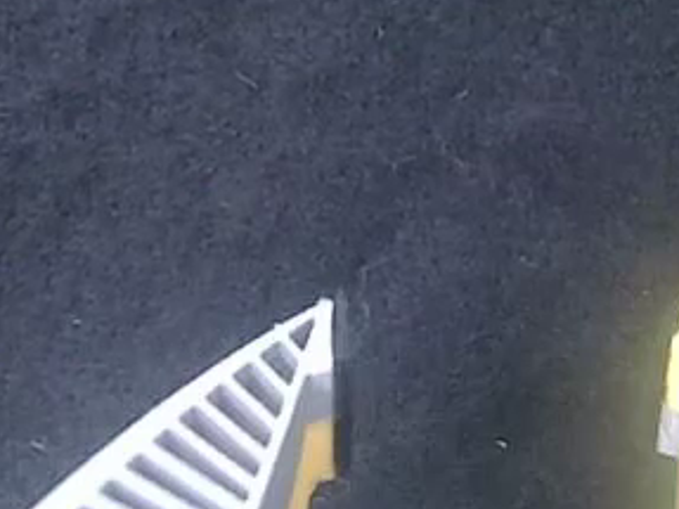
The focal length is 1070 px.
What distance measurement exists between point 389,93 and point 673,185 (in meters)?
0.052

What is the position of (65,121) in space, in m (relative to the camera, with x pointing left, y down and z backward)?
(0.045, -0.022, -0.182)

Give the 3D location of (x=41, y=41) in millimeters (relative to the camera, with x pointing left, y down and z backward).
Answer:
(50, -36, -185)

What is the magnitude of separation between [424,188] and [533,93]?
0.026m

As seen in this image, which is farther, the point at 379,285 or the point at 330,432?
the point at 379,285

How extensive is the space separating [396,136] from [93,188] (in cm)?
5.0

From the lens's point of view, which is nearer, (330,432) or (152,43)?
(330,432)

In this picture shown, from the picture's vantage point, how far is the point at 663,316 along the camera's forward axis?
0.175m

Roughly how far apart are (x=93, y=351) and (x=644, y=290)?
8.9 centimetres

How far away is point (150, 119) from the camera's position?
0.598 feet

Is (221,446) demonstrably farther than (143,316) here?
No

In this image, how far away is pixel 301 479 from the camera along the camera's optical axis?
11.4 centimetres

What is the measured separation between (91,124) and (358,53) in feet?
0.151

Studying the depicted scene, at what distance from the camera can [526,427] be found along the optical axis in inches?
6.71

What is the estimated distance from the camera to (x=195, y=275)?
0.176 meters

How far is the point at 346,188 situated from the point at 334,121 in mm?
12

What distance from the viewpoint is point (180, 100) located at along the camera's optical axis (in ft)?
0.602

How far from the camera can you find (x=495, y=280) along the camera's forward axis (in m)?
0.176

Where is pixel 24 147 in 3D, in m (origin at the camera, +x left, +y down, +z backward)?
(0.051, -0.017, -0.181)

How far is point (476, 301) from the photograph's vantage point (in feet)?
0.576

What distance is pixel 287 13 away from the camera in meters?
0.188
